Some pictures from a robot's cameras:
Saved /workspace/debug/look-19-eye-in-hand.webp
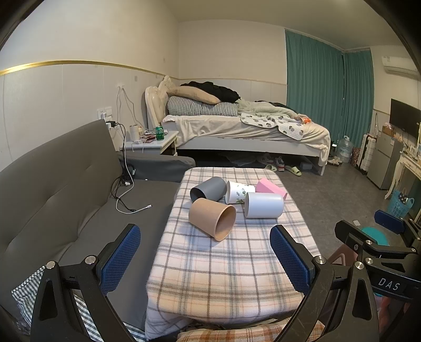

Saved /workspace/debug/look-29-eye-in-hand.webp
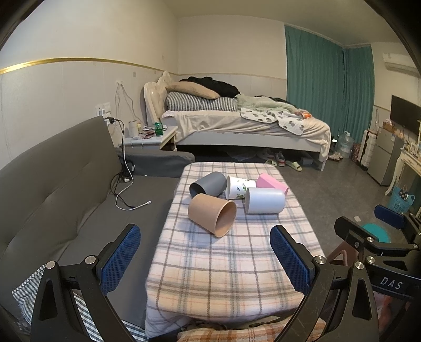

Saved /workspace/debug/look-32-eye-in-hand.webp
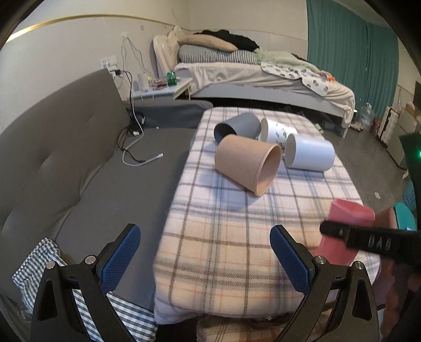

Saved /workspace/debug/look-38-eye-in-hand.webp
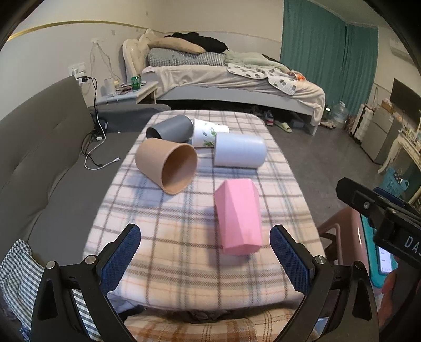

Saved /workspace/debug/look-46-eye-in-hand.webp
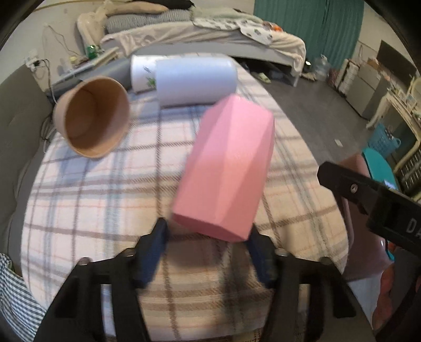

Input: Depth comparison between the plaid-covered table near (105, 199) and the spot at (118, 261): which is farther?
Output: the plaid-covered table near (105, 199)
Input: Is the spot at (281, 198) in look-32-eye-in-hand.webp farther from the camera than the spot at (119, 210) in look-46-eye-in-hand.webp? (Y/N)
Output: Y
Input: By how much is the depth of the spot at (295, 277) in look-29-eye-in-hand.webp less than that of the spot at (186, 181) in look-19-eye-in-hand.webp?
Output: 55.3 cm
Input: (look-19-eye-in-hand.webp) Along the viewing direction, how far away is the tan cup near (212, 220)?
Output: ~33.7 cm
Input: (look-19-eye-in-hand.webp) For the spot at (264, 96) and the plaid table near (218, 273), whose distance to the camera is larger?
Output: the spot at (264, 96)
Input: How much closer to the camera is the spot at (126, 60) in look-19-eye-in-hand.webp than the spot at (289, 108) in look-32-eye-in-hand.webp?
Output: 49.8 cm
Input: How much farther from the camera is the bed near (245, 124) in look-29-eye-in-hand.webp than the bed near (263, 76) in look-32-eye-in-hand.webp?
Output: 34.2 cm
